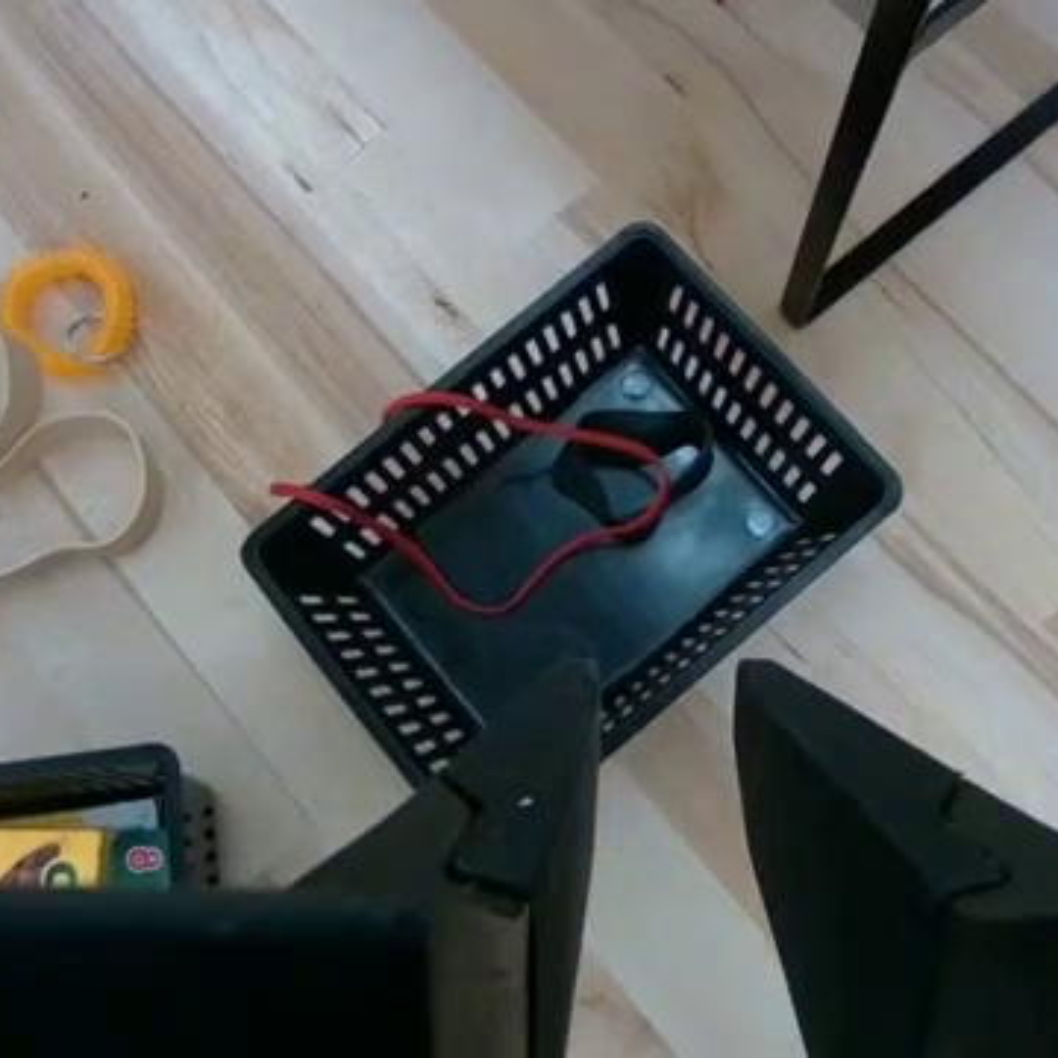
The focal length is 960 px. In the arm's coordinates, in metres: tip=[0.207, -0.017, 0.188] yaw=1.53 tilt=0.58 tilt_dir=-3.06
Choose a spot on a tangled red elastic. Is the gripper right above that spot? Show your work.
Tangled red elastic: at (630, 530)
Going straight down, the gripper lands at: (662, 727)
Gap right in the picture ≈ -0.010 m
Gap up in the picture ≈ 0.064 m
Picture right, in the arm's axes = (cos(yaw), sin(yaw)) = (cos(1.53), sin(1.53)) = (0.041, 0.999)
Picture up, in the arm's axes = (-sin(yaw), cos(yaw)) = (-0.999, 0.041)
Move = gap right × picture right + gap up × picture up = -0.010 × (0.041, 0.999) + 0.064 × (-0.999, 0.041) = (-0.064, -0.007) m
New position = tip + move = (0.207, -0.017) + (-0.064, -0.007) = (0.143, -0.024) m
Distance to move = √((-0.064)² + (-0.007)²) = 0.064 m
Lined up (within 0.02 m)? 0.064 ≥ 0.02, so no
